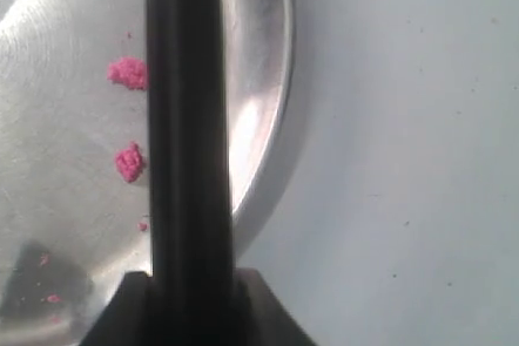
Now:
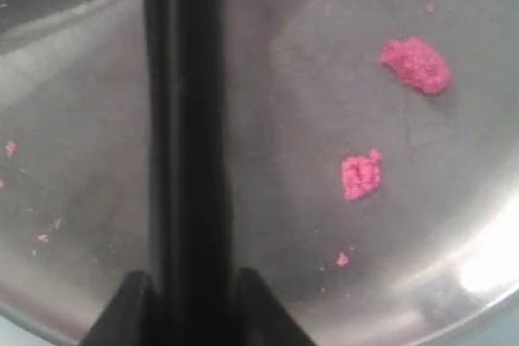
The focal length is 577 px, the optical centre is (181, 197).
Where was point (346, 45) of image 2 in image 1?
[83, 78]
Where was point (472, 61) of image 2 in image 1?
hidden
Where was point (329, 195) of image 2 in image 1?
[113, 184]
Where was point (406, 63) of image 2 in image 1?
[121, 75]
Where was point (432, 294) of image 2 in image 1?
hidden
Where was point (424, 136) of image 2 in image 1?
hidden
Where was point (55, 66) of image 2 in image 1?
out of view
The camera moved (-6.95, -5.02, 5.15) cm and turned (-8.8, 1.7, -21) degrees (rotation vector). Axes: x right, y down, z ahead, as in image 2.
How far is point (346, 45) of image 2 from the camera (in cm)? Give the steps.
In image 1: (83, 78)
Lens distortion: small
With the camera's turn undone = (83, 78) rotated by (8.8, -1.7, 21) degrees = (129, -50)
Shift in x = 129 - 346 = -217 px
Pixels from centre = 129 - 181 = -52 px
Depth = (focal length · move right - pixels from centre · move ahead) / shift = (577 · (-6.95) - (-52) · 5.15) / (-217) = (-4010.15 - (-267.8)) / (-217) = -3742.35 / (-217) = 17.2 cm
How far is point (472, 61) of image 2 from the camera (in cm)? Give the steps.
In image 1: hidden, so can't triangulate
Estimated depth ≈ 16.9 cm
